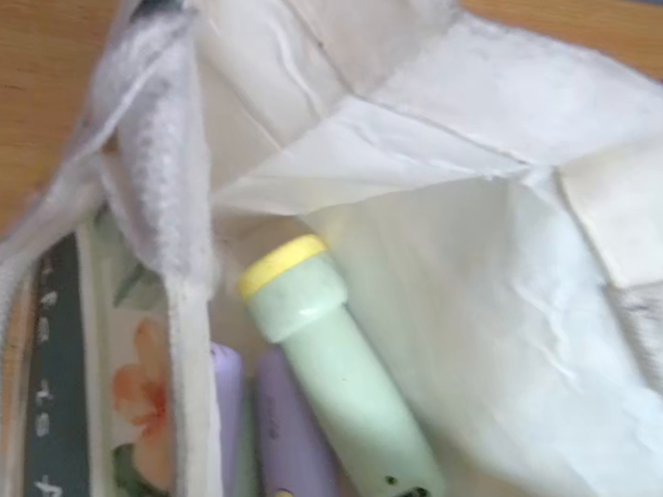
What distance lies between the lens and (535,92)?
155 mm

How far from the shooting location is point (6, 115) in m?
0.316

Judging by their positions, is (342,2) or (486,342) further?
(486,342)

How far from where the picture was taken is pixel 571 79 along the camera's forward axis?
156mm

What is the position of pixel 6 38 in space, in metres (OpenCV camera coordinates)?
(-0.214, -0.134, 0.331)

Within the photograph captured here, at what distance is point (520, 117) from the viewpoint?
0.161 meters

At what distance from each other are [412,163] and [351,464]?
12.4 centimetres

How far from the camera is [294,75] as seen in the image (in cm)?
14.2

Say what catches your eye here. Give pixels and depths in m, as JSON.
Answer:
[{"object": "pale green flashlight", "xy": [336, 377], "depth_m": 0.237}, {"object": "cream tote bag", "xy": [473, 309], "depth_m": 0.212}]

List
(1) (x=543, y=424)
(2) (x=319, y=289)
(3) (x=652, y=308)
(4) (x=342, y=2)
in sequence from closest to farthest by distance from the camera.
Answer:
(4) (x=342, y=2) → (3) (x=652, y=308) → (1) (x=543, y=424) → (2) (x=319, y=289)

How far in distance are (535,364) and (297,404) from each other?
0.318ft

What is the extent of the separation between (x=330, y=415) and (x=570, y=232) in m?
0.112

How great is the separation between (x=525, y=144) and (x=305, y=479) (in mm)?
151

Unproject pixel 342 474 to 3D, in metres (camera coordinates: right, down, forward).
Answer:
(0.004, 0.095, 0.250)

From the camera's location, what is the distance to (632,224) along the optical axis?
0.180 metres

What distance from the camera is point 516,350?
0.207 m

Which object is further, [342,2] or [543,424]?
[543,424]

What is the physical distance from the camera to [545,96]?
0.158m
